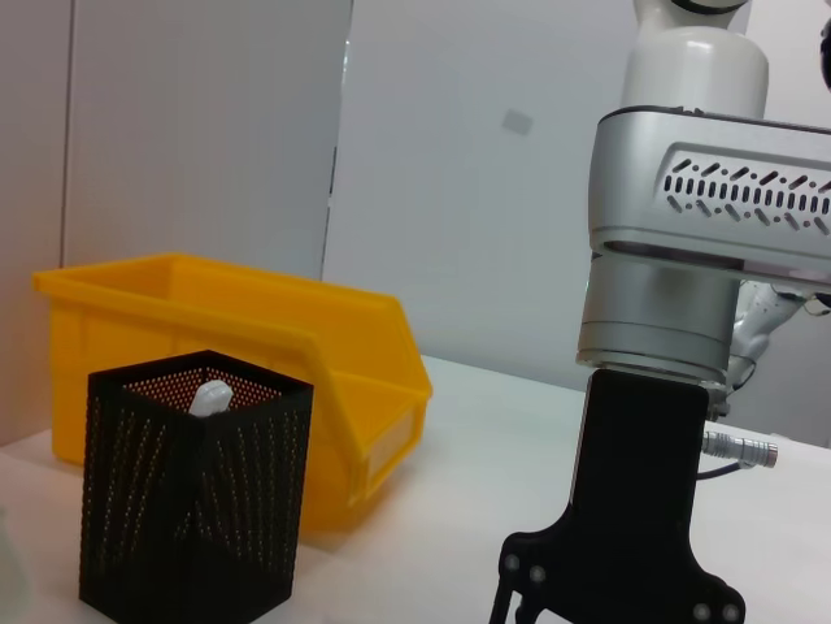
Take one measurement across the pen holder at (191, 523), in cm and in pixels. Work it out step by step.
Physical size ~ 9.6 cm
Edges: (85, 483), (301, 494)
Apparent size = sqrt((301 - 85)**2 + (494 - 483)**2) = 216 px
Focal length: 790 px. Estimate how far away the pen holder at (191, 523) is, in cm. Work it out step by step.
Depth = focal length * physical size / apparent size = 790 * 9.6 / 216 = 35.1 cm
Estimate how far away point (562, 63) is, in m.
0.81
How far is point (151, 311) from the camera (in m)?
0.45
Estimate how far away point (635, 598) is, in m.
0.27
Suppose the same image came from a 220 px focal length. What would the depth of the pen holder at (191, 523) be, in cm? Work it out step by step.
Depth = focal length * physical size / apparent size = 220 * 9.6 / 216 = 9.8 cm
